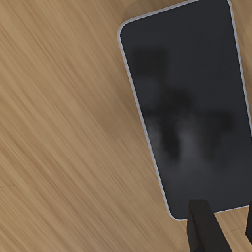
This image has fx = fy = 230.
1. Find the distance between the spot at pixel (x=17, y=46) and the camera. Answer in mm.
154 millimetres
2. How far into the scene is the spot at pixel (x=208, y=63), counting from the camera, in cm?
13.7 centimetres
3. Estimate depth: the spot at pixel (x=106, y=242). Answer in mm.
188 millimetres
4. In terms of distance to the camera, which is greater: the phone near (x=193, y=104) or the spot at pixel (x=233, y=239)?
the spot at pixel (x=233, y=239)
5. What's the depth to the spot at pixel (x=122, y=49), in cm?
14.0 centimetres
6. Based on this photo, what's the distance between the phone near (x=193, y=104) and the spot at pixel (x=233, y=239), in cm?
11.7 centimetres
